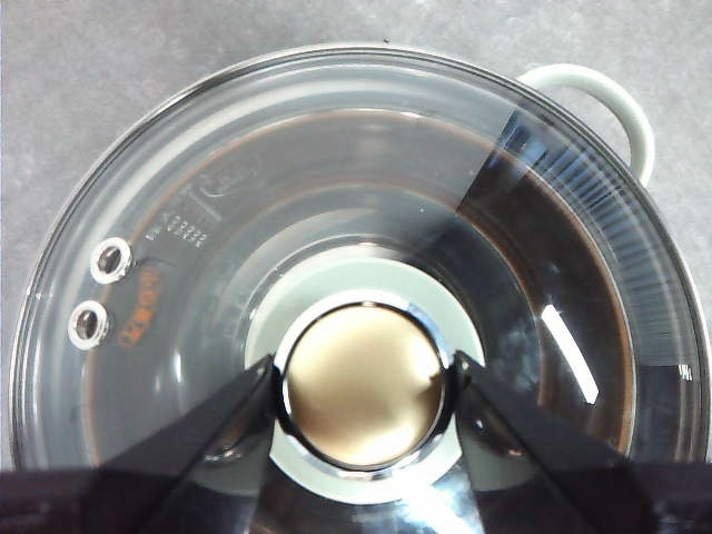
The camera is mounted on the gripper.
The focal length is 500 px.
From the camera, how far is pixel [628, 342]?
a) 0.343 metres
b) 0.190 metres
b)
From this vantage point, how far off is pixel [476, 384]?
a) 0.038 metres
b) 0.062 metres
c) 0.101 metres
c)
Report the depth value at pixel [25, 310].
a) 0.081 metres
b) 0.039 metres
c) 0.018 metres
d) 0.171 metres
d)
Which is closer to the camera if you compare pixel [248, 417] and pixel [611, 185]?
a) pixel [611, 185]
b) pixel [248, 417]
b)
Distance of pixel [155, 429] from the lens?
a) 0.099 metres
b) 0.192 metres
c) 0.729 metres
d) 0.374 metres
b)
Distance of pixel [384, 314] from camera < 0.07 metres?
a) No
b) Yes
a)
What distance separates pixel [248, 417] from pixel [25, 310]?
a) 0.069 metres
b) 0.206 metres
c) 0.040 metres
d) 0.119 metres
d)
